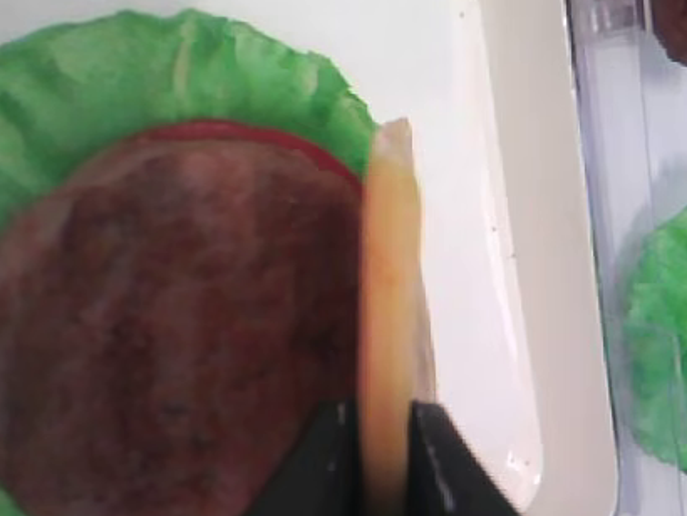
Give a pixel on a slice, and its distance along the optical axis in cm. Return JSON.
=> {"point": [386, 369], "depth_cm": 10}
